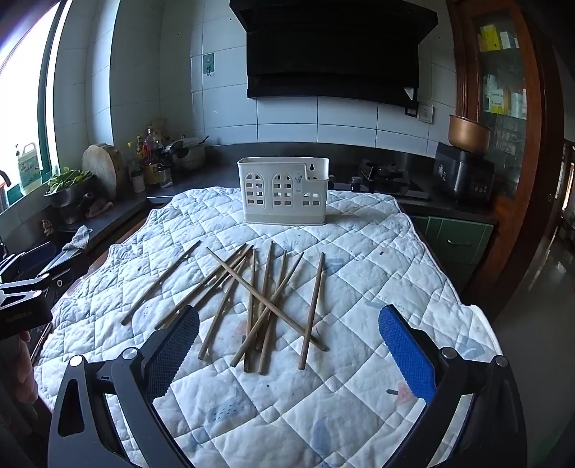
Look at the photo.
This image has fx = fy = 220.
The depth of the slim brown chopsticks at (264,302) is 11.2 inches.
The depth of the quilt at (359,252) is 16.1 inches.
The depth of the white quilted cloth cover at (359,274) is 14.0 inches.
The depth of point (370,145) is 42.3 inches.
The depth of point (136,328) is 9.8 inches.
